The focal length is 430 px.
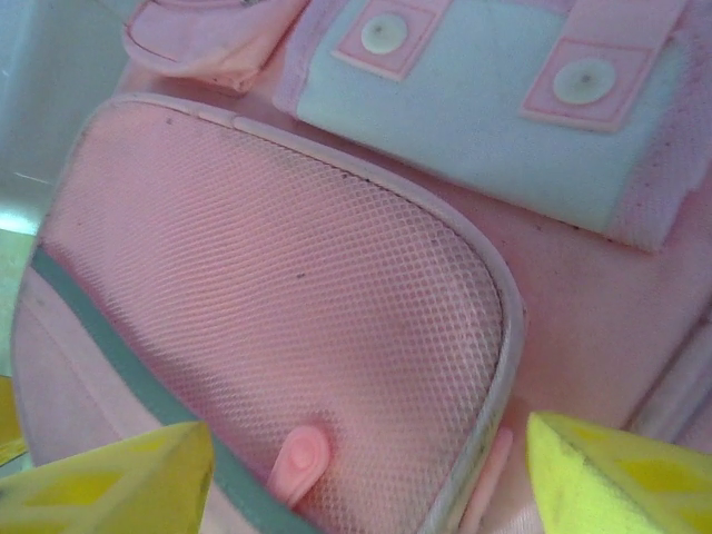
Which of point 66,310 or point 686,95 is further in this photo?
point 66,310

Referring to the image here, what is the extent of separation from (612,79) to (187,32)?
0.169 m

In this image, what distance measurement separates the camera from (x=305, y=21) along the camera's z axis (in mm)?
152

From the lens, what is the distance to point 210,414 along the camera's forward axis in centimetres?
14.2

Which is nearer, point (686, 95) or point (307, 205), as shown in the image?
point (686, 95)

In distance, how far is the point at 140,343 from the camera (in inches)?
6.39

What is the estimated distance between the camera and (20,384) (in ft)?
0.625

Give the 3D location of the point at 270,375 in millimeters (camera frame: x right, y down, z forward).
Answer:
(-27, 33, 134)

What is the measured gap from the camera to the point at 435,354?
110 mm

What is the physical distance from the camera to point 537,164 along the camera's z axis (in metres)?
0.103

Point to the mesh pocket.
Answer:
[278,300]

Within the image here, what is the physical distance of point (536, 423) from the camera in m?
0.087

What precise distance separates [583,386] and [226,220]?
4.74 inches

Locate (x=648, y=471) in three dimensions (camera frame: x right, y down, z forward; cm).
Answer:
(4.8, 3.3, 7.1)

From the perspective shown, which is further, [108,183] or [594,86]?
[108,183]

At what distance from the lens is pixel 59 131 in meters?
0.355

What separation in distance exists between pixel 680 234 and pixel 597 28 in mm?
53

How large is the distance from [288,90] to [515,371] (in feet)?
0.382
